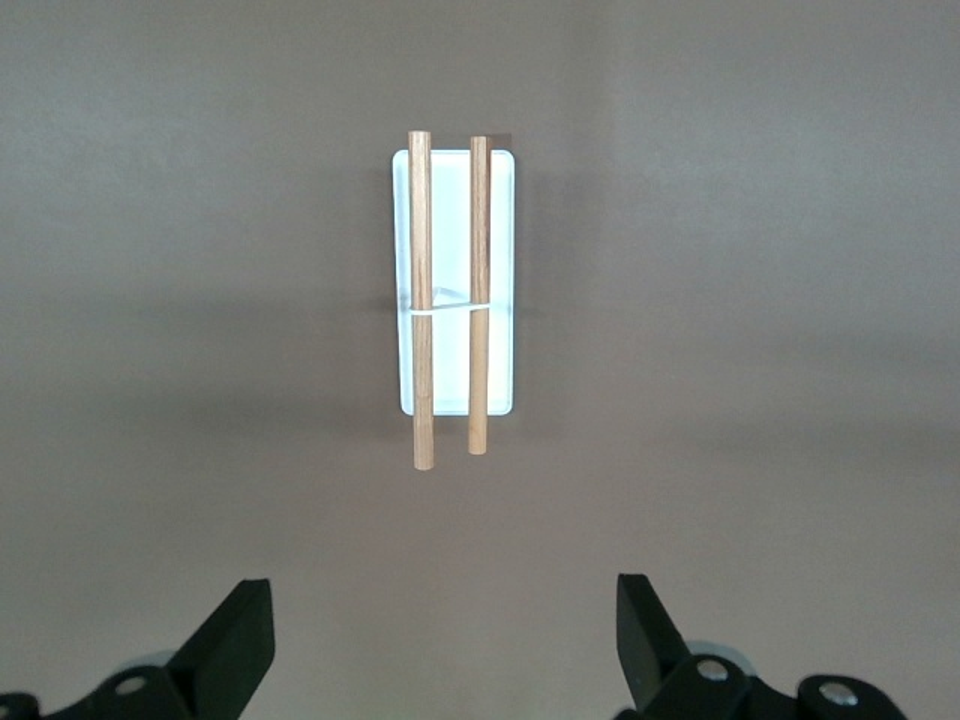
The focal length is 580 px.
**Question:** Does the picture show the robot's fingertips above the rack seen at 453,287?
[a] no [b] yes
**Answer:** a

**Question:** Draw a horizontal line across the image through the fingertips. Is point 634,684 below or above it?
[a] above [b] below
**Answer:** b

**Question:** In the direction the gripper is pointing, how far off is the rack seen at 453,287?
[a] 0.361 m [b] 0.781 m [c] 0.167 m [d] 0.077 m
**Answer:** a

